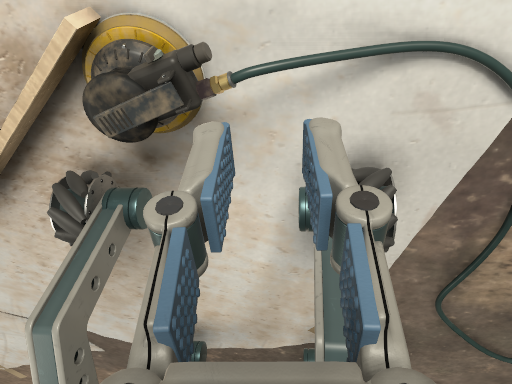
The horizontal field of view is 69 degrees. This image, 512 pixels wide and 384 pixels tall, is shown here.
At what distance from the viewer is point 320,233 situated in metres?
0.115

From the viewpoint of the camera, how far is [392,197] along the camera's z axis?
0.439 metres

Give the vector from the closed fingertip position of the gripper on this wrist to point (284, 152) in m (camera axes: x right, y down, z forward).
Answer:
(0.034, -0.045, 0.371)

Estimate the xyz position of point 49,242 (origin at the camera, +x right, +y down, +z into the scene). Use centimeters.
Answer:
(-38.4, 9.4, 69.7)

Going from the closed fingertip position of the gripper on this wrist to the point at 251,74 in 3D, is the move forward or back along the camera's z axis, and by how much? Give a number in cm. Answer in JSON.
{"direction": "forward", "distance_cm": 23.6}

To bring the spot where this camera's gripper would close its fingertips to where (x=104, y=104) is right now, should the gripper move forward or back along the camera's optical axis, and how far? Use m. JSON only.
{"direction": "forward", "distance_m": 0.246}

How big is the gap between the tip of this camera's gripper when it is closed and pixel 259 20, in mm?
316

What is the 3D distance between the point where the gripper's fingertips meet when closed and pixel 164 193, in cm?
4.2

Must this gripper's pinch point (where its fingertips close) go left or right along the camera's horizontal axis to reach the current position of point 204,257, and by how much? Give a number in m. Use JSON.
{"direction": "left", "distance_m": 0.020}

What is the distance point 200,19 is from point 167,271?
1.246 ft

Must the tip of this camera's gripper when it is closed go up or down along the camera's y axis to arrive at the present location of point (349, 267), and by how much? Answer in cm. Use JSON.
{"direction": "down", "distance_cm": 2.6}

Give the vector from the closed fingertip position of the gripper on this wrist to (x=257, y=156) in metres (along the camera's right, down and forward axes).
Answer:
(-0.002, -0.041, 0.380)

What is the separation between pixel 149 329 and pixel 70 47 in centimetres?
41.1

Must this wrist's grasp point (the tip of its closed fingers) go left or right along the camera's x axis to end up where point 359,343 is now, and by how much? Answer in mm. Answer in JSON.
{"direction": "right", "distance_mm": 18}

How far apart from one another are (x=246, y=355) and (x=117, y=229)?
0.573 meters

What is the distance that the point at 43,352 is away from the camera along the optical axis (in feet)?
1.252

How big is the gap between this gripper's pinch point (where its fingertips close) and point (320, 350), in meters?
0.256

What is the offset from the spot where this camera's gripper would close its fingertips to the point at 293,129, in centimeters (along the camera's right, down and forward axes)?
(4.4, -7.2, 34.6)

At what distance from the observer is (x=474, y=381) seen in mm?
876

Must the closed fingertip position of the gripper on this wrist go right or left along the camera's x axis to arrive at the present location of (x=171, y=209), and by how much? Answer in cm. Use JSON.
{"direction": "left", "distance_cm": 2.7}
